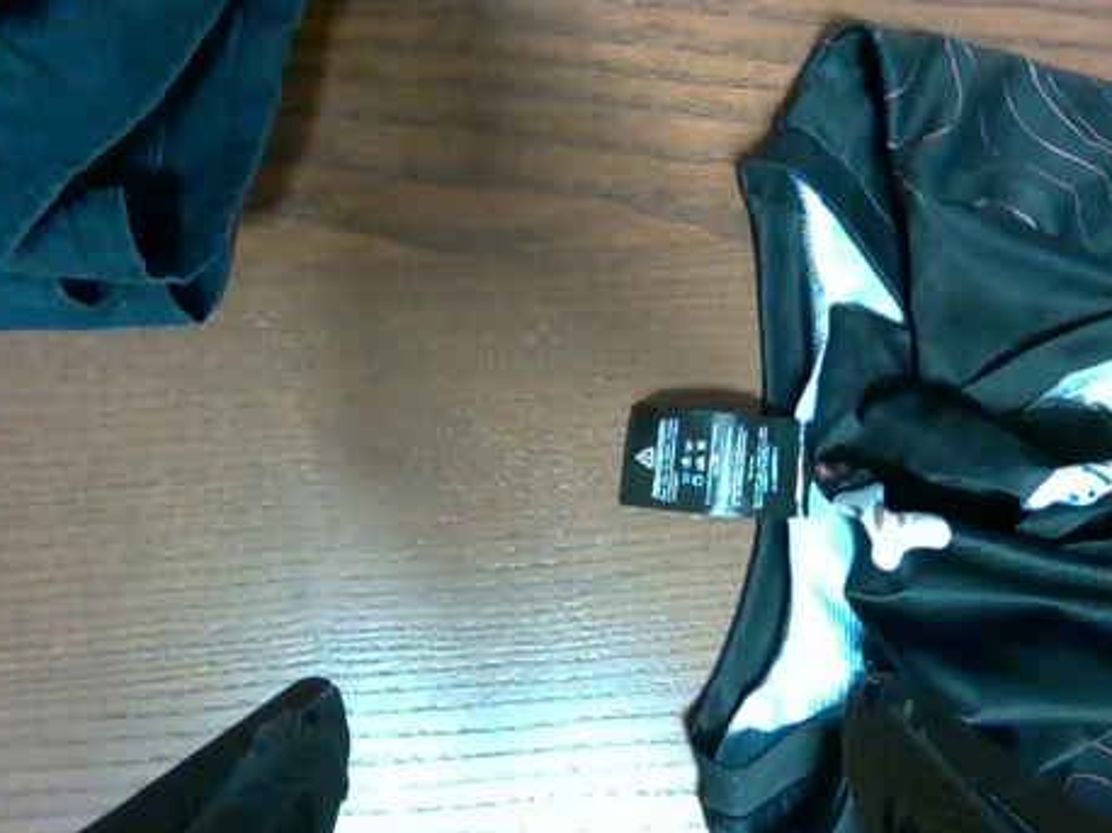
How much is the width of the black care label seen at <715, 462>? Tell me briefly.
About 3.0 cm across.
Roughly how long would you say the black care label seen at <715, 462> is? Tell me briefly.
5.2 cm, roughly.
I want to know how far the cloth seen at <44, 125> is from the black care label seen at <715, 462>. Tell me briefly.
About 17.9 cm, straight-line.
